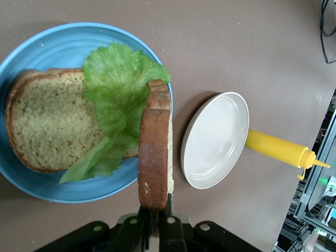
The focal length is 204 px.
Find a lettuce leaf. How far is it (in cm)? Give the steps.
Pixel: (118, 102)
Edges: (105, 176), (131, 47)
Size in pixels = sqrt((131 - 105)^2 + (176 - 47)^2) = 132 px
True size ≈ 14.4 cm
Depth = focal length * true size / size in pixels = 204 * 14.4 / 132 = 22.3 cm
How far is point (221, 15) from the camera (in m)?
0.33
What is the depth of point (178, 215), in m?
0.13
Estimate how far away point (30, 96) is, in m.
0.18
